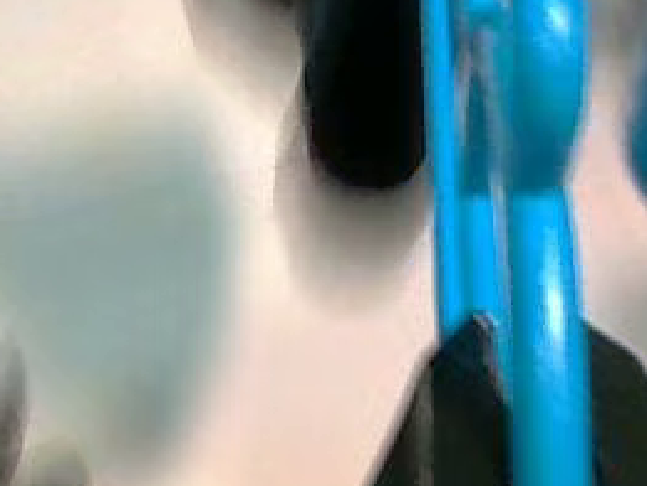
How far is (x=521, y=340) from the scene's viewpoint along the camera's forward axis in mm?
73

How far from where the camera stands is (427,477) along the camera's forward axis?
0.074 meters

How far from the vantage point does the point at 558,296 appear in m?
0.074

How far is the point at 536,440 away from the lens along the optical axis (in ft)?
0.231

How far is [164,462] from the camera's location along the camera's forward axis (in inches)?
33.46

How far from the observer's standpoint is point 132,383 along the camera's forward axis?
0.883m

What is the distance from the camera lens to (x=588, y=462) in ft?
0.233

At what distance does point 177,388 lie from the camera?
884 mm

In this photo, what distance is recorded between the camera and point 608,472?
0.073 metres
